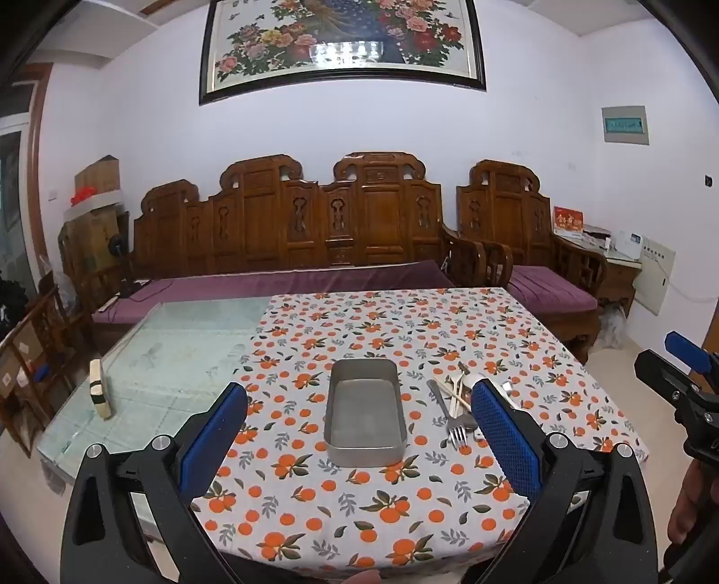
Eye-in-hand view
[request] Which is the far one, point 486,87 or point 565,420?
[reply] Point 486,87 is the more distant one.
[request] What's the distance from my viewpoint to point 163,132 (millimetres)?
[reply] That's 1261mm.
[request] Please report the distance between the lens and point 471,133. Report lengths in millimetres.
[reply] About 1343mm from the camera.
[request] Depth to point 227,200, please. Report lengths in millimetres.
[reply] I'd estimate 1466mm.
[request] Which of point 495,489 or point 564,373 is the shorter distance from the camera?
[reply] Point 495,489 is closer to the camera.
